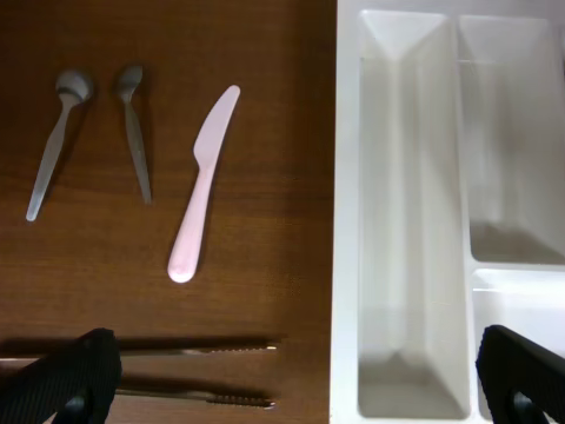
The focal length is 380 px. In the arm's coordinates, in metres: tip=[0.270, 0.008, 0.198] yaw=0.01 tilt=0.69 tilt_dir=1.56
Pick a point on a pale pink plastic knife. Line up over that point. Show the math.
Pale pink plastic knife: at (186, 251)
Going straight down, the gripper lands at: (294, 318)
Offset right in the image ≈ -0.084 m
Offset up in the image ≈ 0.051 m
Image right, in the arm's axes = (cos(yaw), sin(yaw)) = (cos(0.01), sin(0.01)) = (1.000, 0.010)
Image up, in the arm's axes = (-sin(yaw), cos(yaw)) = (-0.010, 1.000)
Move = offset right × image right + offset up × image up = -0.084 × (1.000, 0.010) + 0.051 × (-0.010, 1.000) = (-0.085, 0.050) m
Goal = tip + move = (0.270, 0.008) + (-0.085, 0.050) = (0.185, 0.058) m
Distance to move = √((-0.085)² + 0.050²) = 0.099 m
Lined up to begin with (within 0.02 m)? 0.099 ≥ 0.02, so no
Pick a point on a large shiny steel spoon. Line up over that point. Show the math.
Large shiny steel spoon: at (73, 81)
Going straight down, the gripper lands at: (294, 318)
Offset right in the image ≈ -0.192 m
Offset up in the image ≈ 0.195 m
Image right, in the arm's axes = (cos(yaw), sin(yaw)) = (cos(0.01), sin(0.01)) = (1.000, 0.010)
Image up, in the arm's axes = (-sin(yaw), cos(yaw)) = (-0.010, 1.000)
Move = offset right × image right + offset up × image up = -0.192 × (1.000, 0.010) + 0.195 × (-0.010, 1.000) = (-0.194, 0.193) m
Goal = tip + move = (0.270, 0.008) + (-0.194, 0.193) = (0.076, 0.201) m
Distance to move = √((-0.194)² + 0.193²) = 0.274 m
Lined up to begin with (within 0.02 m)? 0.274 ≥ 0.02, so no
